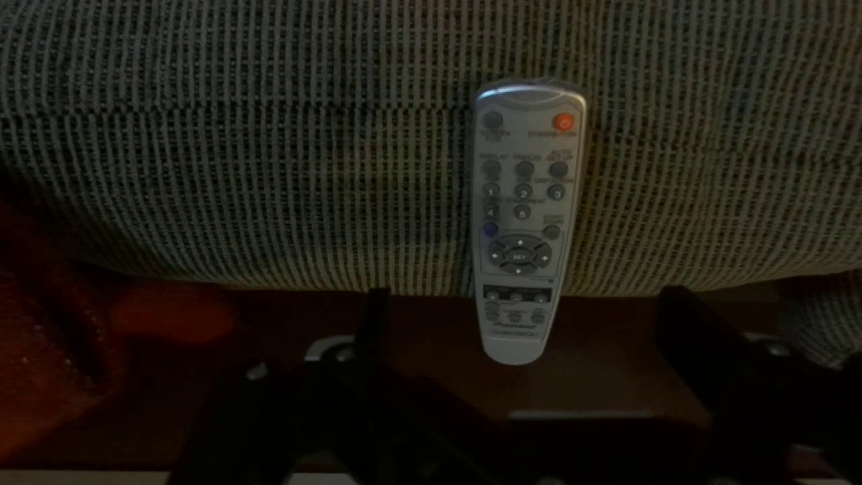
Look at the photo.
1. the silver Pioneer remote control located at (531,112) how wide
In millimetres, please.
46 millimetres
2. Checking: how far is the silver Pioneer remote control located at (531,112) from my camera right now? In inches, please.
7.6 inches
